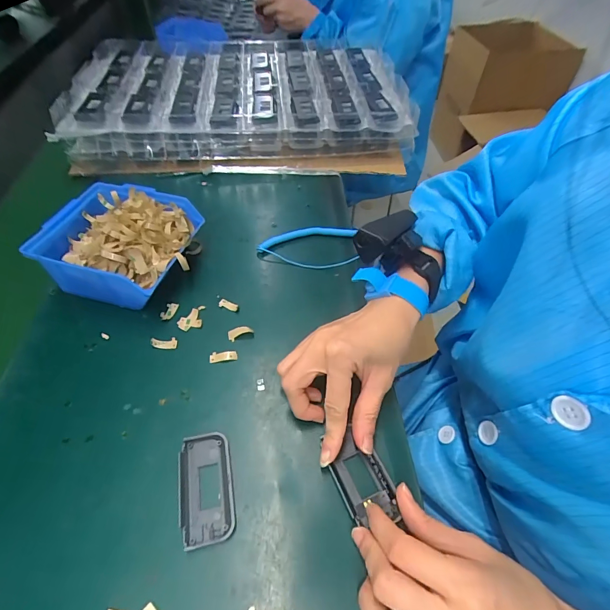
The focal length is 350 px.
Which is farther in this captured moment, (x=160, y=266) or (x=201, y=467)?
(x=160, y=266)

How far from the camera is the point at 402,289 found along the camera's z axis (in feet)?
1.025

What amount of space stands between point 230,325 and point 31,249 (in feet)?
0.662

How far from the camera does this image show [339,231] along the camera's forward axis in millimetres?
446

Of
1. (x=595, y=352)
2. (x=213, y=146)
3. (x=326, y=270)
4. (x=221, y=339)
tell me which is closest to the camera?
(x=595, y=352)

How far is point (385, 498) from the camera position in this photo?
0.867ft

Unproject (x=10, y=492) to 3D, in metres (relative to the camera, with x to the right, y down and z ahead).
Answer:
(-0.220, 0.140, 0.265)

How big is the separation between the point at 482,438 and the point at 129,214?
40.3cm

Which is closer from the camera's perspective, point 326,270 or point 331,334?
point 331,334

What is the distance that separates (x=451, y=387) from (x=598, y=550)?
0.793ft

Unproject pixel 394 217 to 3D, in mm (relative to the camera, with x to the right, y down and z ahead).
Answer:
(86, -84, 338)

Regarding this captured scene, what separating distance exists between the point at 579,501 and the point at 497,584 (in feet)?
0.226

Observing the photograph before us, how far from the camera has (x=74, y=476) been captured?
27.5 cm

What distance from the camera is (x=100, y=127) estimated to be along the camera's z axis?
485mm

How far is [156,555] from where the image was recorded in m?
0.244

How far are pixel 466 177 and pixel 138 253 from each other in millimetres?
345

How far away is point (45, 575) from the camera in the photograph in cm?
23.5

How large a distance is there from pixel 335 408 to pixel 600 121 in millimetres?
254

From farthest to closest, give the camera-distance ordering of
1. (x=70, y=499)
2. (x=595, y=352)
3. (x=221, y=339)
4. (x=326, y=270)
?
(x=326, y=270), (x=221, y=339), (x=70, y=499), (x=595, y=352)

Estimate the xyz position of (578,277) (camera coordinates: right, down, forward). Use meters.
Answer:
(0.167, -0.017, 0.215)

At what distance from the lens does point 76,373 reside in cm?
32.9

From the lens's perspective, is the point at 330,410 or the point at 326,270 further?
the point at 326,270

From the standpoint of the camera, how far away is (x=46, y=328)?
36.2cm
